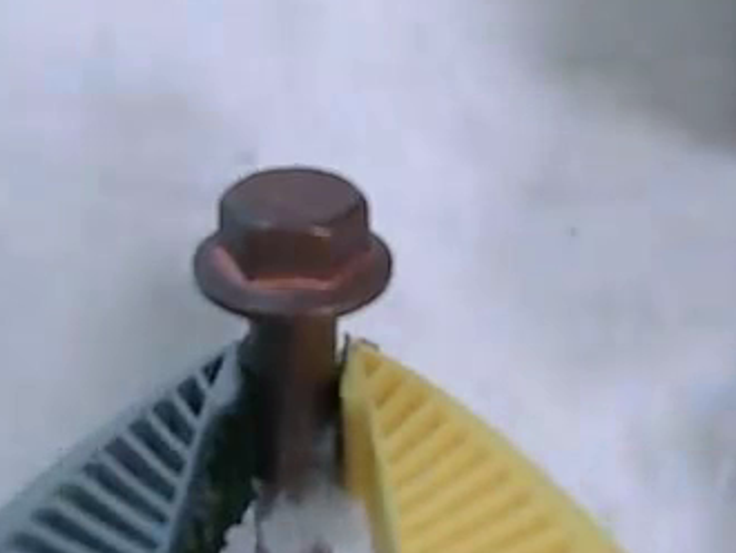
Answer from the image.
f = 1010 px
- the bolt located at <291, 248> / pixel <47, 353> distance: 0.05 m
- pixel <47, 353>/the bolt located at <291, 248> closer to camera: the bolt located at <291, 248>
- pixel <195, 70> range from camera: 0.13 m
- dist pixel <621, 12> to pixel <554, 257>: 0.03 m
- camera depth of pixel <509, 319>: 0.14 m
